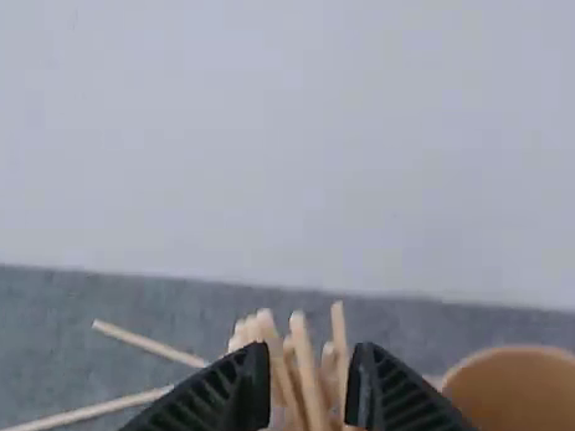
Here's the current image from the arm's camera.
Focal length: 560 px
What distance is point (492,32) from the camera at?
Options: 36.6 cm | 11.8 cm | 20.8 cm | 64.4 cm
36.6 cm
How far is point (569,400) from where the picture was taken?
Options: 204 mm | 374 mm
204 mm
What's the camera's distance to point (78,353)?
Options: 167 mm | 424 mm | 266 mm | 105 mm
424 mm
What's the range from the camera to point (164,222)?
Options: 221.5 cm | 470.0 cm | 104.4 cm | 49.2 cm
49.2 cm
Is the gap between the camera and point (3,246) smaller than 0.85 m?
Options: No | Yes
Yes
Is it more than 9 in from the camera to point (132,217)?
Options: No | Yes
Yes
